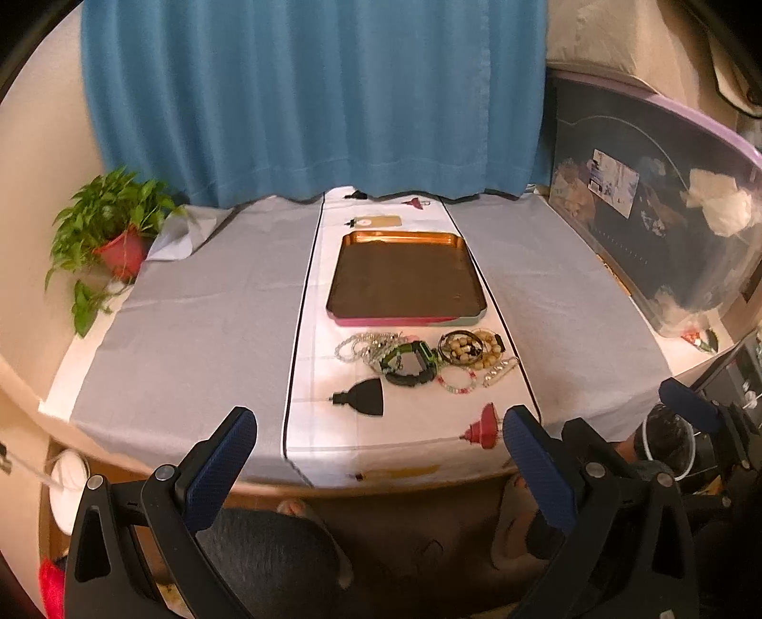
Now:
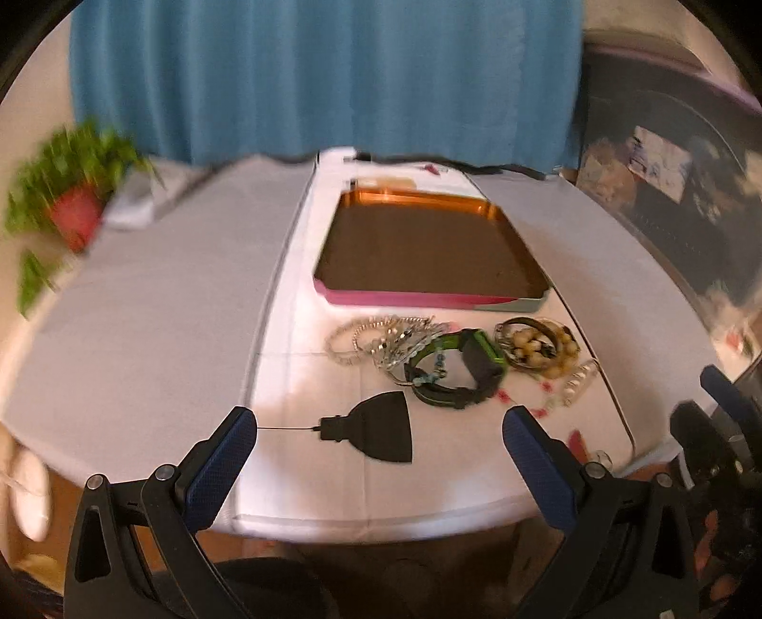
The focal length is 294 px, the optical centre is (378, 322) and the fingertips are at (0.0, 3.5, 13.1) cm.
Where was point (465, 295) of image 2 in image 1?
[424, 317]
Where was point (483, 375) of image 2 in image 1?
[424, 367]
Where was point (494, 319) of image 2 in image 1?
[441, 331]
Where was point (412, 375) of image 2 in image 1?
[383, 368]
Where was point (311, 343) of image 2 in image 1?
[326, 350]
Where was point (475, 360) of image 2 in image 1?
[420, 359]
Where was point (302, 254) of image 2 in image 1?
[317, 288]
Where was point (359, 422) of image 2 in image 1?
[354, 395]
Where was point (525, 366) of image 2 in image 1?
[456, 362]
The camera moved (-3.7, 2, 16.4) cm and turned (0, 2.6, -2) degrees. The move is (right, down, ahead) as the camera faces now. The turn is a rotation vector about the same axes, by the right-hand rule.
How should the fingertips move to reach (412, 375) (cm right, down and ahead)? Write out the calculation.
Same point in image 1: (383, 368)
Lens distortion: small
Without the rotation = (383, 368) rotated by (0, -2.6, 2) degrees = (368, 368)
Parallax in x = 368 − 412 = -44 px
Pixels from centre = 368 − 378 = -10 px
Depth = (focal length × move right − pixels from centre × move ahead) / parallax = (294 × (-3.7) − (-10) × 16.4) / (-44) = (-1087.8 − (-164)) / (-44) = -923.8 / (-44) = 21.0 cm
Right of the camera = (x − centre x) × depth / focal length = (412 − 378) × 21.0 / 294 = 2.4 cm
Down from the camera = (y − centre y) × depth / focal length = (375 − 322) × 21.0 / 294 = 3.8 cm
Offset = (right, down, depth) − fingertips = (2.4, 3.8, 21.0) − (0.0, 3.5, 13.1) = (2.4, 0.3, 7.9) cm
Is that point where the fingertips would close? no
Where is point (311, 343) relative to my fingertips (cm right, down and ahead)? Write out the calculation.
Same point in image 1: (326, 350)
Lens distortion: small
Without the rotation = (326, 350) rotated by (0, -2.6, 2) degrees = (311, 348)
Parallax in y = 348 − 343 = 5 px, too small to triangulate
Depth by eye ≈ 24.8 cm
Right of the camera ≈ -5.8 cm
Down from the camera ≈ 1.8 cm
Offset = (right, down, depth) − fingertips = (-5.8, 1.8, 24.8) − (0.0, 3.5, 13.1) = (-5.8, -1.7, 11.7) cm
Is that point where the fingertips would close? no
